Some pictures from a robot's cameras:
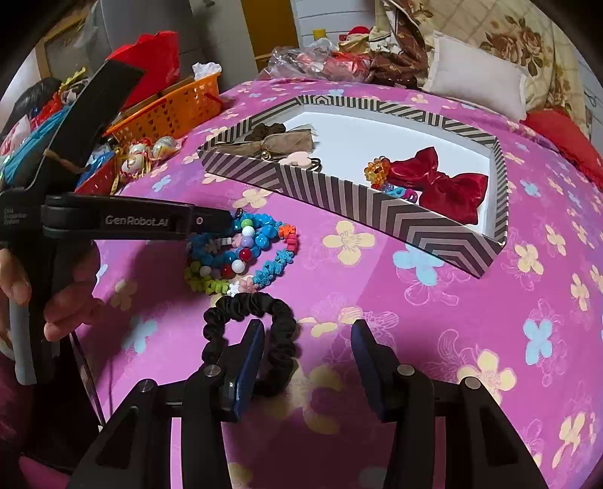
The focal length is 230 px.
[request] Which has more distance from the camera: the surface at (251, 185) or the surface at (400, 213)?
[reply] the surface at (251, 185)
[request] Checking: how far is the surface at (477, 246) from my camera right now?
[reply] about 0.113 meters
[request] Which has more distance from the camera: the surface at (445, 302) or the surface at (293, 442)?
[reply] the surface at (445, 302)
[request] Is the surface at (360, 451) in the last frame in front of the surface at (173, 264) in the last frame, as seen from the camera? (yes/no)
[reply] yes
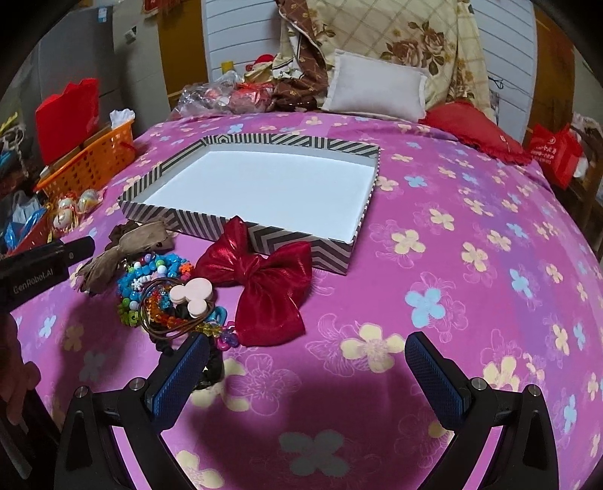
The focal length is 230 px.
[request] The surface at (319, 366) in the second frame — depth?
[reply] about 0.143 meters
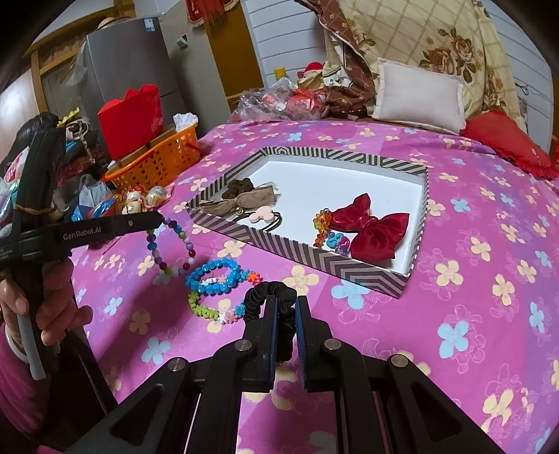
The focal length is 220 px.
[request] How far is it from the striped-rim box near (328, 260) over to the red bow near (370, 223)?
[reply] about 0.071 meters
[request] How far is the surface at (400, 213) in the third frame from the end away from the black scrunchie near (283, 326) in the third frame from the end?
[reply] about 0.101 meters
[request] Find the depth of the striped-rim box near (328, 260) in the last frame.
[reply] about 0.198 meters
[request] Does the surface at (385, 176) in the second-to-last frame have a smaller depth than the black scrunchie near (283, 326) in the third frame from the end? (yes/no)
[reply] no
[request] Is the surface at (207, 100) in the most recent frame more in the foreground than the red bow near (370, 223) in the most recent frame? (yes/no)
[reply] no
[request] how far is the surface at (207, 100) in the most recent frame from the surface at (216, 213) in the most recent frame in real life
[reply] about 1.535 meters
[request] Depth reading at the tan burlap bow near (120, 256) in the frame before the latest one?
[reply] about 0.186 meters
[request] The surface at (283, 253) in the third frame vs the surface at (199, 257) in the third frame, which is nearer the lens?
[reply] the surface at (283, 253) in the third frame
